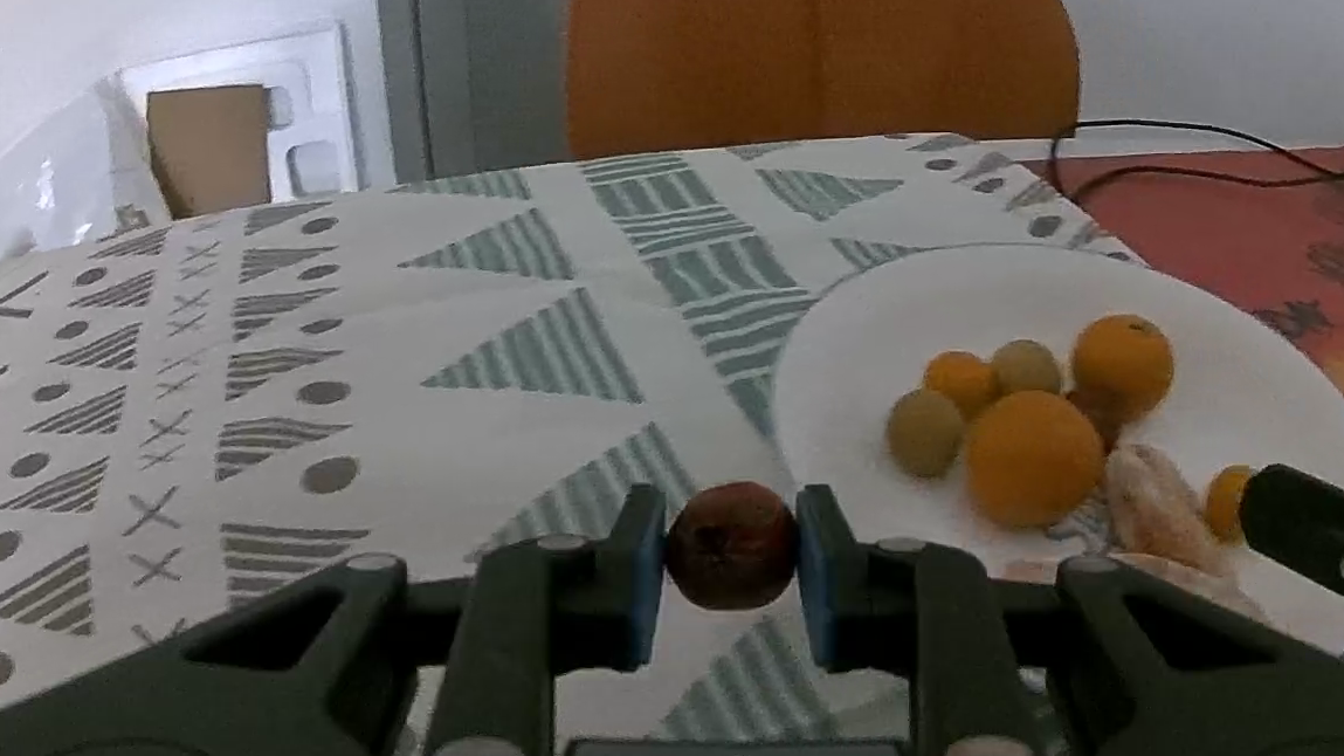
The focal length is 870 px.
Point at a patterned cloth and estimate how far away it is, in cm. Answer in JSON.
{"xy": [64, 455], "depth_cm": 24.8}
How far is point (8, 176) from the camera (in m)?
1.174
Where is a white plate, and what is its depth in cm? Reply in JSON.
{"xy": [1247, 397], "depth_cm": 28.0}
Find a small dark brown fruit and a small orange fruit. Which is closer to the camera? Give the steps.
Small dark brown fruit: pixel (733, 534), depth: about 13.2 cm
Small orange fruit: pixel (1033, 449), depth: about 24.2 cm
Comparison: 13.2 < 24.2
Answer: small dark brown fruit
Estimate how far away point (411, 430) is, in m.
0.278
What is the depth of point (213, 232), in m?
0.390
